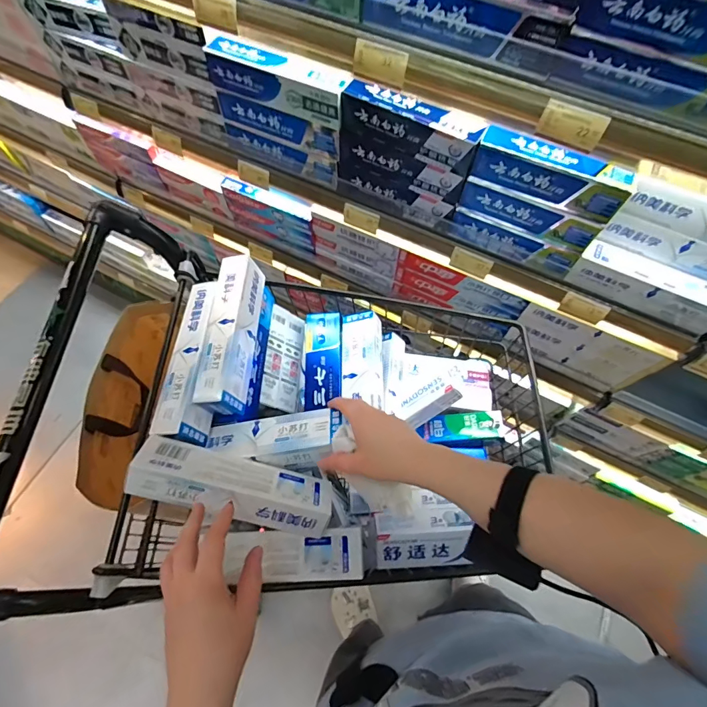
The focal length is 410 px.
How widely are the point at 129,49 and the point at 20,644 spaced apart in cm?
176.1

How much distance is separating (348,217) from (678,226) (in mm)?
484

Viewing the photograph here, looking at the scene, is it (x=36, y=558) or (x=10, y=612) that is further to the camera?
(x=36, y=558)

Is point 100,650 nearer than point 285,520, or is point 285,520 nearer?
point 285,520

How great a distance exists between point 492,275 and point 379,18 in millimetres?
392

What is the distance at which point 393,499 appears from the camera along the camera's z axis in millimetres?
475

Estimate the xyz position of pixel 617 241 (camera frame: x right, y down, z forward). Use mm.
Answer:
(388, -165, 602)

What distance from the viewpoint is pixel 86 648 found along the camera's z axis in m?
1.384

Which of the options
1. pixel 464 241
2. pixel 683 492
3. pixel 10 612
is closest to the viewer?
pixel 10 612

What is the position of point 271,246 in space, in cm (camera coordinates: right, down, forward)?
(-19.1, -25.0, 95.8)

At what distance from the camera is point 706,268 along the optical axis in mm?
578

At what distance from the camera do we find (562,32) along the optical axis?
0.397m

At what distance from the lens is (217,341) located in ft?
1.726

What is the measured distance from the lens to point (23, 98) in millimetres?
969

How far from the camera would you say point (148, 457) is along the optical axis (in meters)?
0.441

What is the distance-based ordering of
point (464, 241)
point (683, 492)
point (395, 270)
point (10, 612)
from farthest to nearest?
point (683, 492), point (395, 270), point (464, 241), point (10, 612)

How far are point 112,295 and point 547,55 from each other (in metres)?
1.700

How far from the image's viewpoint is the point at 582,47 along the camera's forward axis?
0.402m

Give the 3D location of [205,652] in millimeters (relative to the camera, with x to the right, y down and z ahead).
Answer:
(-117, 235, 322)

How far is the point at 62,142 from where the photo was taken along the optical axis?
103.4 centimetres

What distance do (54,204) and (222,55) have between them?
1.190m

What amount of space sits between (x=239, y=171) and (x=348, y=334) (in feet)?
1.232

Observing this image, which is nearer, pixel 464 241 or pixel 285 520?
pixel 285 520
